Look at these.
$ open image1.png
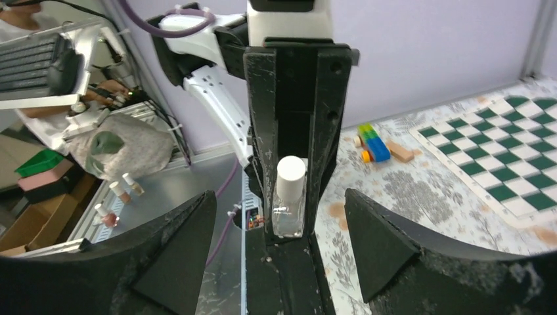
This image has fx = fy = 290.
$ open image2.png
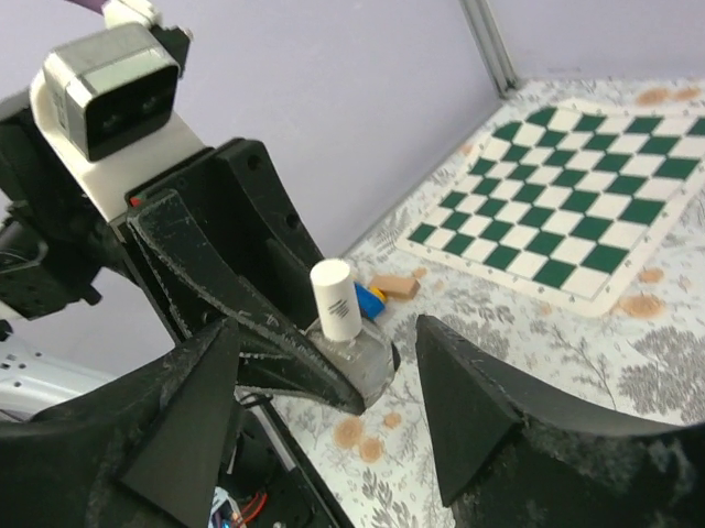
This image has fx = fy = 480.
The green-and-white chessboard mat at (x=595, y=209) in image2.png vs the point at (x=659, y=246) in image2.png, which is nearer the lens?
Pretty sure it's the point at (x=659, y=246) in image2.png.
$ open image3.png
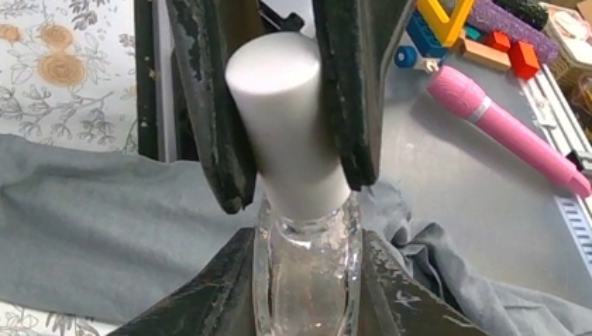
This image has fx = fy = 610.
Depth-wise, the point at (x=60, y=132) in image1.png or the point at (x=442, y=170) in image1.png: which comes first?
The point at (x=442, y=170) in image1.png is in front.
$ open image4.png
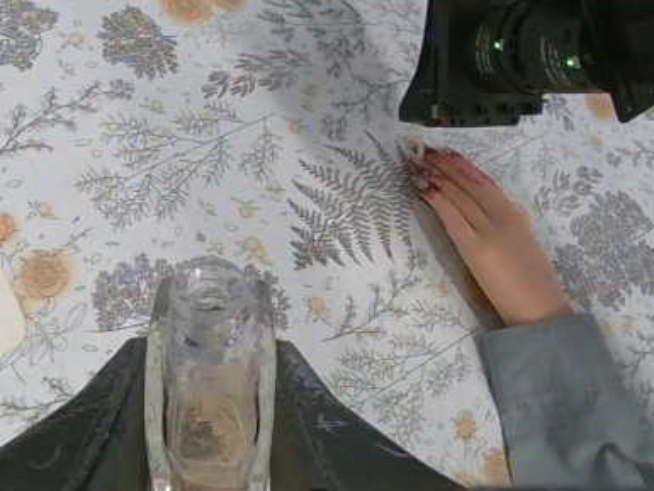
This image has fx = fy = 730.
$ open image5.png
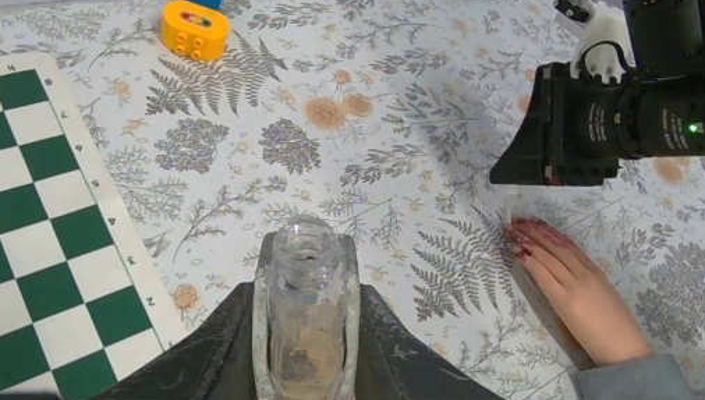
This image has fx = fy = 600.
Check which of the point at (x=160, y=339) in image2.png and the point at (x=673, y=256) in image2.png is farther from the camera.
It's the point at (x=160, y=339) in image2.png.
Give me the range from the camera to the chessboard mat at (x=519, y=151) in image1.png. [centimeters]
The chessboard mat at (x=519, y=151) in image1.png sits about 57.2 centimetres away.
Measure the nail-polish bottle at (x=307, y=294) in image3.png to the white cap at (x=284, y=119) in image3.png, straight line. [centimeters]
I get 3.9 centimetres.
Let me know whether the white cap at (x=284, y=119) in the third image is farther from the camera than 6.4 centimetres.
yes
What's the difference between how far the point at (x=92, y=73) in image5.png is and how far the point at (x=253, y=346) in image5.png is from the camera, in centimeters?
It's 41.4 centimetres farther away.
